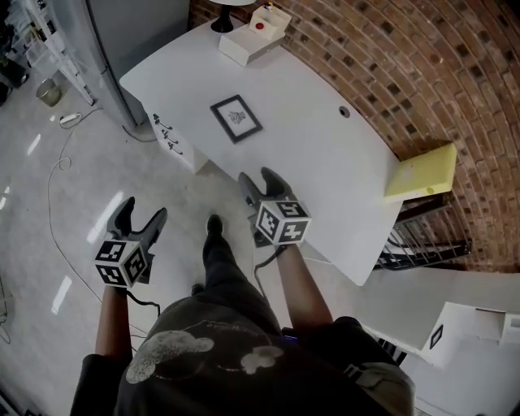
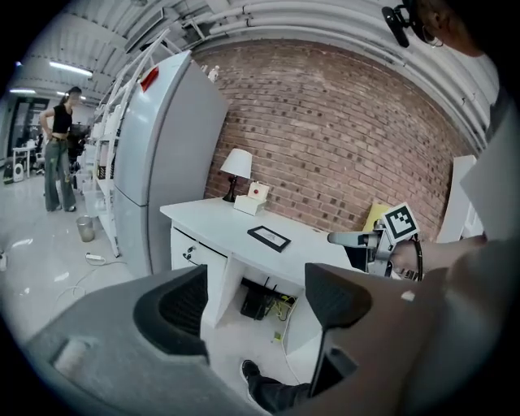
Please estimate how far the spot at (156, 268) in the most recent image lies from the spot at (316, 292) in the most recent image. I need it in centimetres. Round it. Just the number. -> 102
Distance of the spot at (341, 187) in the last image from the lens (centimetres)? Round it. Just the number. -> 77
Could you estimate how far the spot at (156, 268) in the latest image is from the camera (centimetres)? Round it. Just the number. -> 65
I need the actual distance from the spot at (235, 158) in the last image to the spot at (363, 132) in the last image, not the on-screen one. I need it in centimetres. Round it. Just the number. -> 96
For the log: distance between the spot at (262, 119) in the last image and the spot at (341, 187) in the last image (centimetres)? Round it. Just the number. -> 78
